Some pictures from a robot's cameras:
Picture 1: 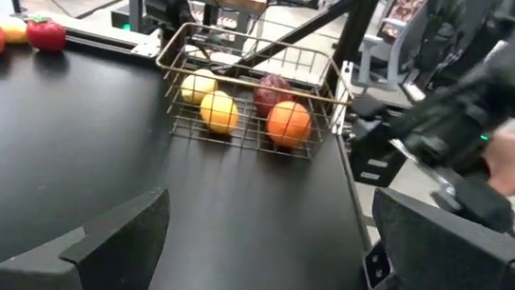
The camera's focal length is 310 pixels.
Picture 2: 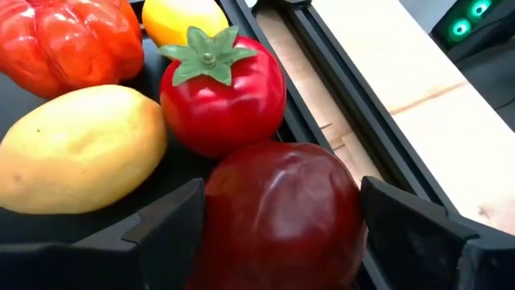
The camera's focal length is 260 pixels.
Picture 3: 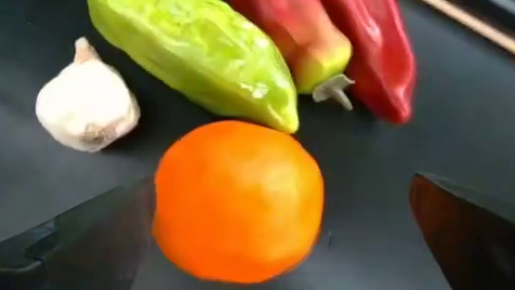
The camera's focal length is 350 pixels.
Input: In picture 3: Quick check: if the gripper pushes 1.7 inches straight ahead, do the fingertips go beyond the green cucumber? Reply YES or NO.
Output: NO.
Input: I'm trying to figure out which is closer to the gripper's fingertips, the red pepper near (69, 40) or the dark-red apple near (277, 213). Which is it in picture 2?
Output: The dark-red apple.
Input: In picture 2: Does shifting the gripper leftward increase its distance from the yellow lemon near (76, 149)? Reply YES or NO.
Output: NO.
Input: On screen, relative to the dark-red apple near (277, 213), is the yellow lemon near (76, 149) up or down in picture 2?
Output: Up.
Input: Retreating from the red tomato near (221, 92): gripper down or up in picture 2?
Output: Down.
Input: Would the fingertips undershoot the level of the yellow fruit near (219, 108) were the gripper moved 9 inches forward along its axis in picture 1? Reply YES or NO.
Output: YES.
